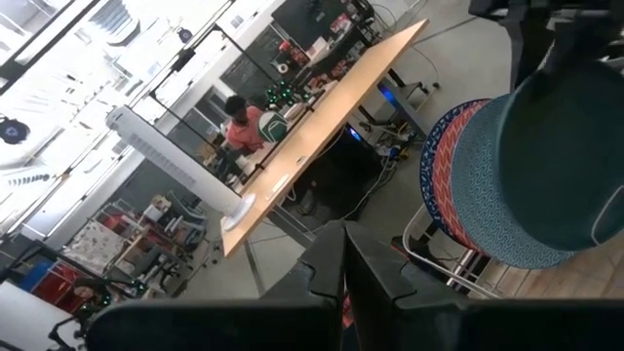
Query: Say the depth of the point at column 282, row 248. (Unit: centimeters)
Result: 298.6
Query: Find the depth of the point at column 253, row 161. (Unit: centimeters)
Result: 264.5
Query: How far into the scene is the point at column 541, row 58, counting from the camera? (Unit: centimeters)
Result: 32.3
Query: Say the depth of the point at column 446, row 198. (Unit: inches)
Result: 14.7
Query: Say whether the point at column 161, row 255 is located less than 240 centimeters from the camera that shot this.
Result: No.
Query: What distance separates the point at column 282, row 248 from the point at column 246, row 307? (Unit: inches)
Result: 119.5
